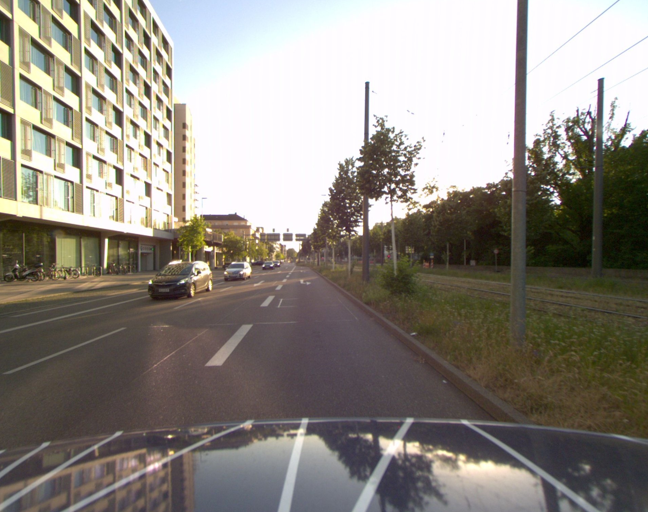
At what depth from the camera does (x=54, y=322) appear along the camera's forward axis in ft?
29.0

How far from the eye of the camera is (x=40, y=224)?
2194 cm

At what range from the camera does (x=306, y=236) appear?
66.9 m

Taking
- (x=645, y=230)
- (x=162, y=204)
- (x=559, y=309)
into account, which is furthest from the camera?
(x=162, y=204)

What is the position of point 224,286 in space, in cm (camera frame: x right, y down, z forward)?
(-684, 204, 2055)

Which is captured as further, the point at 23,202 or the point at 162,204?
the point at 162,204

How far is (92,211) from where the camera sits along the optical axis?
83.4ft

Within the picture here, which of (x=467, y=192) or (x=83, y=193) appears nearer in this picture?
(x=83, y=193)

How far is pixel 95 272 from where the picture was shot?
2535cm

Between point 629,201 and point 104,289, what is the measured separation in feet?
126

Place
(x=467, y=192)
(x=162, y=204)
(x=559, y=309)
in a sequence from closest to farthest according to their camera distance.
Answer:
(x=559, y=309) < (x=162, y=204) < (x=467, y=192)

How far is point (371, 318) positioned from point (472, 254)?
4670 centimetres

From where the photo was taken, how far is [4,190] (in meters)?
17.0

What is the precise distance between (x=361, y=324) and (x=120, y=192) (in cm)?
3046

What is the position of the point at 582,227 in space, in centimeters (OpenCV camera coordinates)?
(2496, -268, 3183)

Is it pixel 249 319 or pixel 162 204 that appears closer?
pixel 249 319

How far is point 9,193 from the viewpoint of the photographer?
17.7 meters

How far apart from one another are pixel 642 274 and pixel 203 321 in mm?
30753

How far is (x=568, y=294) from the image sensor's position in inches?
519

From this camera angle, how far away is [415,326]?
6.55 m

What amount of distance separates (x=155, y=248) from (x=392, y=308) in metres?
40.6

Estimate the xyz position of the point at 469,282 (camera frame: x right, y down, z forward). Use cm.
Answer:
(852, 158, 1888)

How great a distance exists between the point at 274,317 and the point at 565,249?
3703 cm
